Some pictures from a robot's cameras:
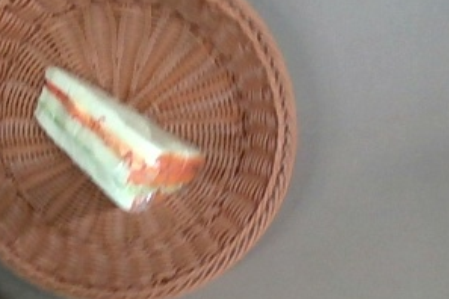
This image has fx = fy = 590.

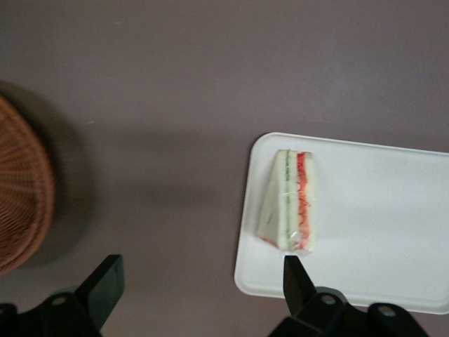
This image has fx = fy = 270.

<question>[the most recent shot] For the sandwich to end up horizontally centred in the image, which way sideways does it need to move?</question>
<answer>left</answer>
